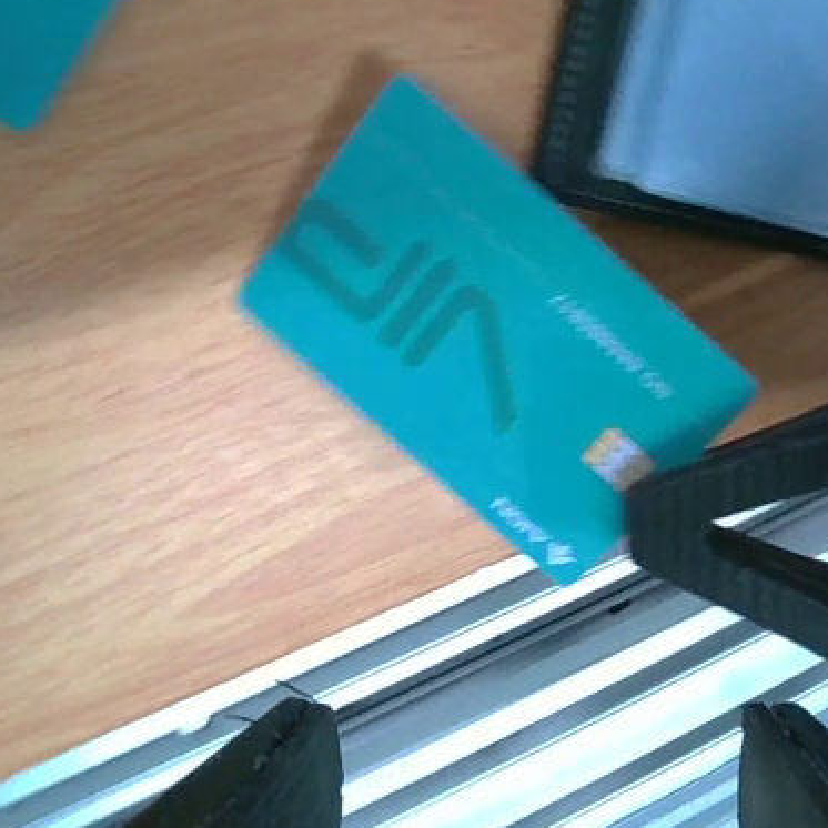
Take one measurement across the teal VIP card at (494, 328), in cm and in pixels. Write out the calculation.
Real span ≈ 5.3 cm
Edge pixels: (396, 441), (582, 227)
Span in the image = √((582 - 396)² + (441 - 227)²) = 284 px
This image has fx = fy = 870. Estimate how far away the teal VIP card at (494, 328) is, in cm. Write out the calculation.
Depth = focal length × real span / span in the image = 870 × 5.3 / 284 = 16.2 cm
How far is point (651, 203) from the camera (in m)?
0.18
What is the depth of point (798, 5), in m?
0.17
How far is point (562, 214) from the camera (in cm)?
15.2
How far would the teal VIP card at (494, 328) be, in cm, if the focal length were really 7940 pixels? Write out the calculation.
Depth = focal length × real span / span in the image = 7940 × 5.3 / 284 = 148.2 cm
